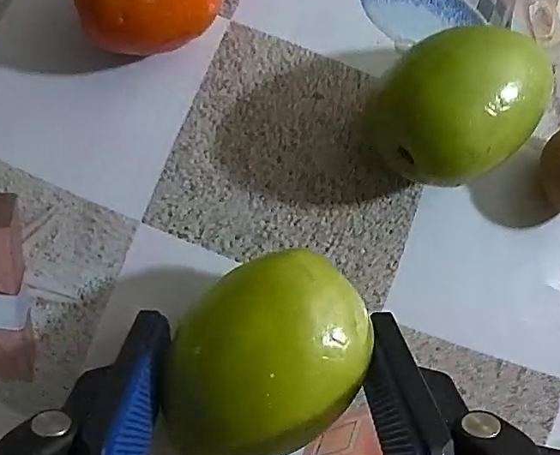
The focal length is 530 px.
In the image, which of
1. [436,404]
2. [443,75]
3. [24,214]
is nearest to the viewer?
[436,404]

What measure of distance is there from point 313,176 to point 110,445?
0.282ft

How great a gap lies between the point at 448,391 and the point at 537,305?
0.06 metres

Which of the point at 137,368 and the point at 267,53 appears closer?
the point at 137,368

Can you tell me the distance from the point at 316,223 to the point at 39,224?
73 millimetres

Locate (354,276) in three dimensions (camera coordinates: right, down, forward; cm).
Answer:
(1.9, 1.3, 13.5)

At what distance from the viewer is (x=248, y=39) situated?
0.453 feet

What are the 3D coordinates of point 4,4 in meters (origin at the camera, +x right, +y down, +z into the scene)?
(-0.083, -0.066, 0.132)

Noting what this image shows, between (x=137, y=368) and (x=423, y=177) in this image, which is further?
(x=423, y=177)

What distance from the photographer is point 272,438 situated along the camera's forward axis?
0.321ft

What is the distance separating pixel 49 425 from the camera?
0.07 m

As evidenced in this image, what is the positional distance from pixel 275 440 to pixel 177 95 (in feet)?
0.29

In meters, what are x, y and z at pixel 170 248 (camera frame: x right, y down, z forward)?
(-0.028, 0.005, 0.131)

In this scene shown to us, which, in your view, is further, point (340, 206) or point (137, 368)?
point (340, 206)

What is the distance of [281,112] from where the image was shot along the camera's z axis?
0.14m

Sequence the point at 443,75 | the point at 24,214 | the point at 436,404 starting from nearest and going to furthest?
the point at 436,404 → the point at 443,75 → the point at 24,214

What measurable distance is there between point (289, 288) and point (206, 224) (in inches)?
1.60

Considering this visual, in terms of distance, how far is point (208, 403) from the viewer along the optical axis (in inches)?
3.76

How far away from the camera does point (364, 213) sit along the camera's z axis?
0.449ft

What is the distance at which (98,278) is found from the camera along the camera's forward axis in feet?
0.42

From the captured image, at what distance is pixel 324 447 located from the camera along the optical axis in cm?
12.9

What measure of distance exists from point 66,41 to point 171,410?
0.10m

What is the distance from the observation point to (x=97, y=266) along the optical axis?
129 mm
